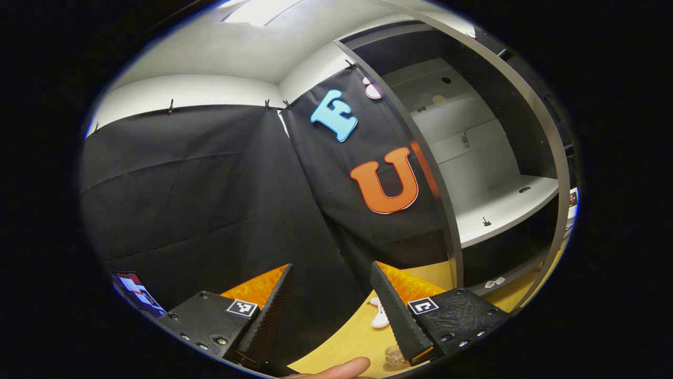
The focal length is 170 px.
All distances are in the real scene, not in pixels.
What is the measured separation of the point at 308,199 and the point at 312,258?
349 mm

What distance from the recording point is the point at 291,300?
59.5 cm

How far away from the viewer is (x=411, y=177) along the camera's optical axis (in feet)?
2.185

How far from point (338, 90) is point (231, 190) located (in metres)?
0.839

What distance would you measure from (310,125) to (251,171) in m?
0.467

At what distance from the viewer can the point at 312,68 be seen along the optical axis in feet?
4.634

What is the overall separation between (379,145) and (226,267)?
90.5cm

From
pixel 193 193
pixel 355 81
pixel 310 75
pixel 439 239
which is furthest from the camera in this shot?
pixel 310 75

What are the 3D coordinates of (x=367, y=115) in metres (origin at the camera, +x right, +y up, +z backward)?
(0.157, 0.433, -0.755)

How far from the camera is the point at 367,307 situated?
1.660 feet

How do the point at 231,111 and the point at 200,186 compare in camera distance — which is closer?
the point at 200,186

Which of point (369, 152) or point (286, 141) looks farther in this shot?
point (286, 141)

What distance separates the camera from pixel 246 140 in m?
0.747

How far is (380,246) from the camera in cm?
75.3

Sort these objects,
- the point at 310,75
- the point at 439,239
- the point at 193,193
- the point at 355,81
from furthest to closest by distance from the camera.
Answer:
1. the point at 310,75
2. the point at 355,81
3. the point at 439,239
4. the point at 193,193

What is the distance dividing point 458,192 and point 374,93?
2.240 ft

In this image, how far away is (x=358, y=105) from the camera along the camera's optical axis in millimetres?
772

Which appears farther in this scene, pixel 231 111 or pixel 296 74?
pixel 296 74

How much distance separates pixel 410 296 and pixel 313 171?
34.49 inches

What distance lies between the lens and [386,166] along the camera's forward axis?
0.722 m

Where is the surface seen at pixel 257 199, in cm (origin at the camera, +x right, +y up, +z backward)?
(-35.6, -4.5, -69.3)

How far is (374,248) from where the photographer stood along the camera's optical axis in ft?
2.536

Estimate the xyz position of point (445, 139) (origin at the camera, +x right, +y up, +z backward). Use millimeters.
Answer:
(347, 184, -423)
